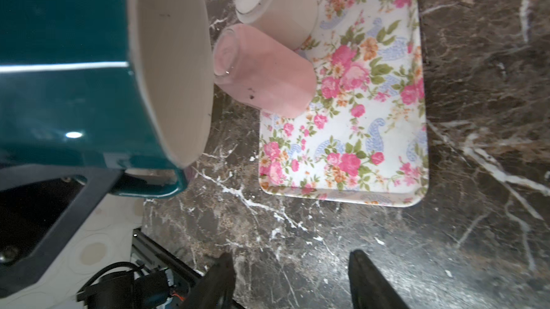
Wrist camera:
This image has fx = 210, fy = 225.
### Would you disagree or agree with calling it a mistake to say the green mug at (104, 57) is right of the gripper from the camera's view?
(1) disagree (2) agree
(2)

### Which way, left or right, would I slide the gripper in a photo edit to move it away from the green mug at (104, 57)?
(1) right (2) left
(1)

